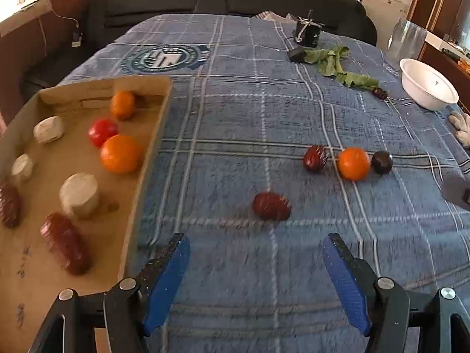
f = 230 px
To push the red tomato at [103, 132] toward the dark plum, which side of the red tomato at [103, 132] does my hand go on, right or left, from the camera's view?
Left

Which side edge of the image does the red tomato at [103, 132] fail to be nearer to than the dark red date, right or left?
Right

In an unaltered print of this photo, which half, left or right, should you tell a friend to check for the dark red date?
Right

